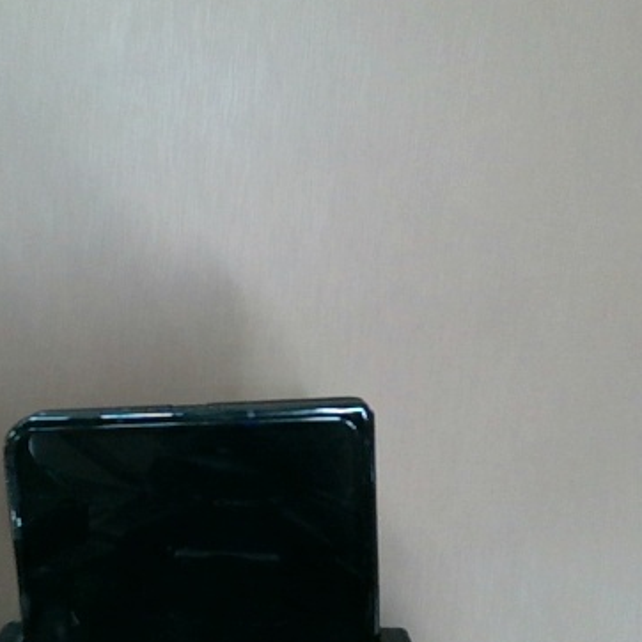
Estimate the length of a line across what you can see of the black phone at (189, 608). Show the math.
Actual size ≈ 6.9 cm
Edges: (22, 613), (377, 603)
Apparent size = √((377 - 22)² + (613 - 603)²) = 355 px
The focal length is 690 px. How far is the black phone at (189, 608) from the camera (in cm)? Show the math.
Distance = focal length · actual size / apparent size = 690 · 6.9 / 355 = 13.4 cm
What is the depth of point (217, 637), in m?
0.13
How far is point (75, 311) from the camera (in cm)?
16.5
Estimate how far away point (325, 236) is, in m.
0.17
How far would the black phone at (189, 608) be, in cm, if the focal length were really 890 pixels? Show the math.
Distance = focal length · actual size / apparent size = 890 · 6.9 / 355 = 17.3 cm
